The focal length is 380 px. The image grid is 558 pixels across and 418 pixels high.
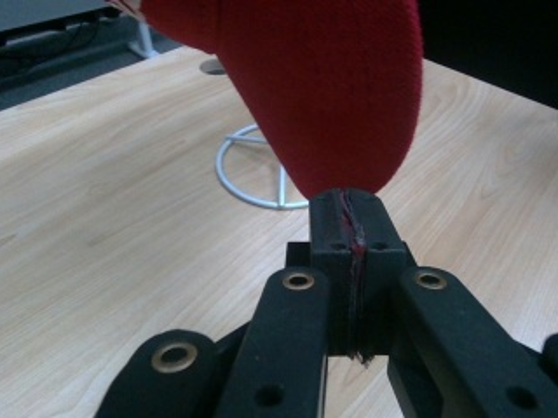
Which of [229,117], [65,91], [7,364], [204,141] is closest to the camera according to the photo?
[7,364]

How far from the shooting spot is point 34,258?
0.309 metres

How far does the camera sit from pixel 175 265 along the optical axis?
30.5 cm

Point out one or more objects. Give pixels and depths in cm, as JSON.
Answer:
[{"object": "red cap", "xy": [321, 77], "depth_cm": 11.0}]

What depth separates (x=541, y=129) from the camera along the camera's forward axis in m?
0.456

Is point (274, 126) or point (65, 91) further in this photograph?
point (65, 91)

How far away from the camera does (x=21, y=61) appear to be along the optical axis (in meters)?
1.746

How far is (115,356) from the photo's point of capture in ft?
0.837

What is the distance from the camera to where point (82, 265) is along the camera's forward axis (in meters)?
0.304

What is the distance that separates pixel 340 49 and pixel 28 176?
372 millimetres

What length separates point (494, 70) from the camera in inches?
34.11

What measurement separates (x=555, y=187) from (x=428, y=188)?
0.475ft

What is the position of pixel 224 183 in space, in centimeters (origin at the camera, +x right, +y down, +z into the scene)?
(-5.1, -2.4, 36.5)

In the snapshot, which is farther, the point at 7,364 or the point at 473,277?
the point at 473,277

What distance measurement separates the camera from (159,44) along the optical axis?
1907mm

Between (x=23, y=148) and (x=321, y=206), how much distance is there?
0.407 metres

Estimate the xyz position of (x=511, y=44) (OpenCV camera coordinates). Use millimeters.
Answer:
(527, -373, 812)

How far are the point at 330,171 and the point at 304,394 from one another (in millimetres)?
98
